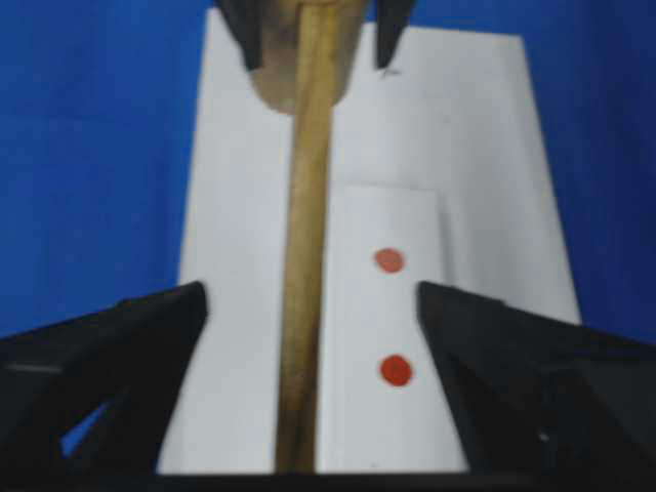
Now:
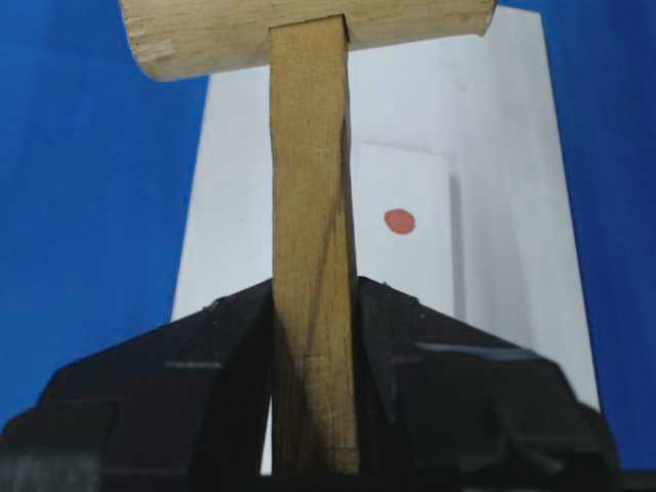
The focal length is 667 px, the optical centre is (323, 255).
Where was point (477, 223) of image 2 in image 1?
[468, 255]
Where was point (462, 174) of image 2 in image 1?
[451, 206]
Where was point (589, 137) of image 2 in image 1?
[577, 158]
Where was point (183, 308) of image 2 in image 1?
hidden
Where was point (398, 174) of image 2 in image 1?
[385, 212]
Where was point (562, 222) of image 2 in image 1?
[554, 247]
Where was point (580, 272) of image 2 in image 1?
[576, 295]
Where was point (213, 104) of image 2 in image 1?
[199, 155]
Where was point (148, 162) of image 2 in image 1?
[138, 218]
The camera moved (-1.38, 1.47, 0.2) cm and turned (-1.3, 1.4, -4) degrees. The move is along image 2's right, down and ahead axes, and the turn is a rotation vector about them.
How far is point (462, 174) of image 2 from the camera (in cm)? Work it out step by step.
Same point in image 1: (451, 206)
Lens distortion: small
Corrected for the turn = (451, 206) rotated by (1.3, -1.4, 4) degrees = (438, 199)
Parallax in y = 199 - 174 = 25 px
Pixels from centre = 199 - 255 = -56 px
Depth = (focal length * move down - pixels from centre * move ahead) / parallax = (667 * 1.47 - (-56) * 0.2) / 25 = (980.49 - (-11.2)) / 25 = 991.69 / 25 = 39.7 cm
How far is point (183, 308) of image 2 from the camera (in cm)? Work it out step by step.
Same point in image 1: hidden, so can't triangulate
Depth by eye: about 32.9 cm
